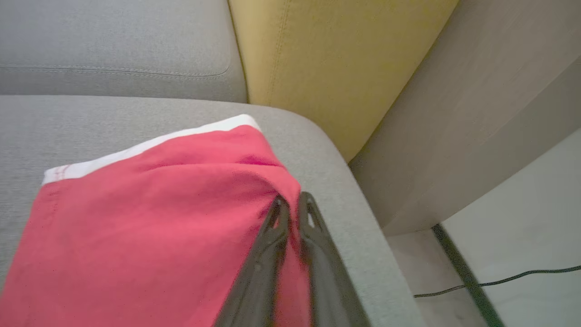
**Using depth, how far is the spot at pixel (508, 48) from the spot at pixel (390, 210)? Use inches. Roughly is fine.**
Close to 15 inches.

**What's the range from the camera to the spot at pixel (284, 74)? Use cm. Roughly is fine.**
Estimated at 38 centimeters.

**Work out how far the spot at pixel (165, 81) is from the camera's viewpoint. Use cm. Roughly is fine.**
It's roughly 37 centimeters from the lens.

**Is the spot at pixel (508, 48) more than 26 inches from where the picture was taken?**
No

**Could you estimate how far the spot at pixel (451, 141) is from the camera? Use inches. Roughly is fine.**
Estimated at 16 inches.

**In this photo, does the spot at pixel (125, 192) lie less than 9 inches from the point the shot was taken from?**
Yes

